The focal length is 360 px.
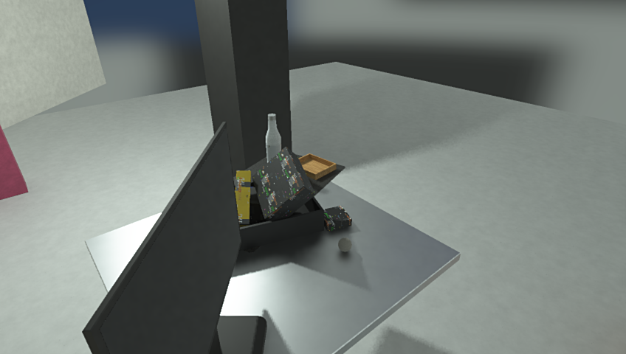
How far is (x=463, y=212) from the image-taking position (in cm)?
253.6

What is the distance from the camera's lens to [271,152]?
1.441m

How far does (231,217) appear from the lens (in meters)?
0.816

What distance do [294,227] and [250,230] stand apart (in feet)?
0.440

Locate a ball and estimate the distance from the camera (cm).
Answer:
[345,244], 102.1 cm

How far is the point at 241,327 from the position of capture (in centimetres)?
80.7

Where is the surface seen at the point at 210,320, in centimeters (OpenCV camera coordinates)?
(-18.6, 25.9, 65.5)

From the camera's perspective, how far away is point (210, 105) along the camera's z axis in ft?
9.015

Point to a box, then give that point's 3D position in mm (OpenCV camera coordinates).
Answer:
[243, 196], at (-212, 59, 1102)

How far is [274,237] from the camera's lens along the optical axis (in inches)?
42.27

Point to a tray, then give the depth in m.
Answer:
(316, 166), 1.515 m

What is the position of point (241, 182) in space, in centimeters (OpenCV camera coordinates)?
(-22.2, 1.7, 113.1)

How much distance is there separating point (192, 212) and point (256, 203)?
56.4cm

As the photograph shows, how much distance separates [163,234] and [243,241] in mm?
593

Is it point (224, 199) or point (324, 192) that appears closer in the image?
point (224, 199)

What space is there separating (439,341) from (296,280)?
1032 millimetres

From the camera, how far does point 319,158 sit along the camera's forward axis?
1.537 meters

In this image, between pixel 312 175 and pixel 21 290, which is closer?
pixel 312 175

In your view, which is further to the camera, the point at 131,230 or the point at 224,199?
the point at 131,230

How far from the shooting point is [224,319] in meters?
0.824

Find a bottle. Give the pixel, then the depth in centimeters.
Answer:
(272, 138), 141.4 centimeters
